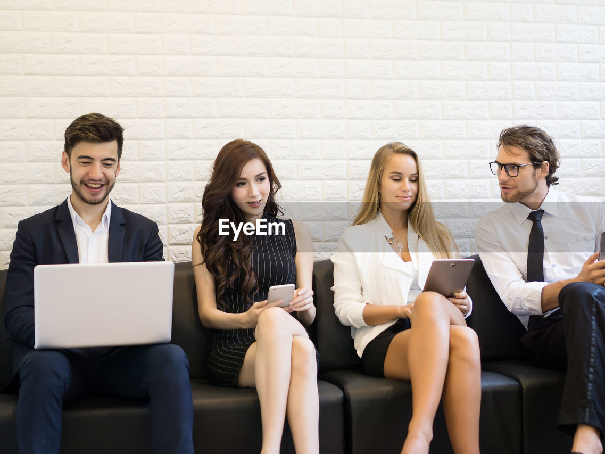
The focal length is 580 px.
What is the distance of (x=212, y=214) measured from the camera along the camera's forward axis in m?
2.60

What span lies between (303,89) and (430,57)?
29.0 inches

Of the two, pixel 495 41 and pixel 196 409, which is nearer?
pixel 196 409

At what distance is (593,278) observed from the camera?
95.1 inches

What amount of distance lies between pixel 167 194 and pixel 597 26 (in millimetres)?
2577

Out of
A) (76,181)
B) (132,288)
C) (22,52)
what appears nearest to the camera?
(132,288)

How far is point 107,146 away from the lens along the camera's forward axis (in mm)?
2383

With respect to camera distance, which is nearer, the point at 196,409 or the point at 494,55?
the point at 196,409

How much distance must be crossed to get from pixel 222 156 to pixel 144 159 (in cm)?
50

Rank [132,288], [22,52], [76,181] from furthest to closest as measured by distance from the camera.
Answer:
[22,52] → [76,181] → [132,288]

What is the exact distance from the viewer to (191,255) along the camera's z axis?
9.57 feet

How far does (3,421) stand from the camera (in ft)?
6.49

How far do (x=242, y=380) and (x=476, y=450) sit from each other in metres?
0.89

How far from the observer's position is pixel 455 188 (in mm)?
3204

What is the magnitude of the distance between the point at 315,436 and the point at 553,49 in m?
2.54

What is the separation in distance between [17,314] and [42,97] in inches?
45.7

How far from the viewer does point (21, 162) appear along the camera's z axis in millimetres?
2784

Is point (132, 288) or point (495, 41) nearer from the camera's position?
point (132, 288)

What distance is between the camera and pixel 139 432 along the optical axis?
2025 mm

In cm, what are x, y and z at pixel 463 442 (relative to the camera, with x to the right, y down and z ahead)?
(57, 76, 206)

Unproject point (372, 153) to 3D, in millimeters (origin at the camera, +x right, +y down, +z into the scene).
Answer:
(373, -393, 3100)

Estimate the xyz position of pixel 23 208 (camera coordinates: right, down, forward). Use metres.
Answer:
(-1.32, -0.09, 2.78)

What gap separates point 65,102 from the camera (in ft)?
9.21
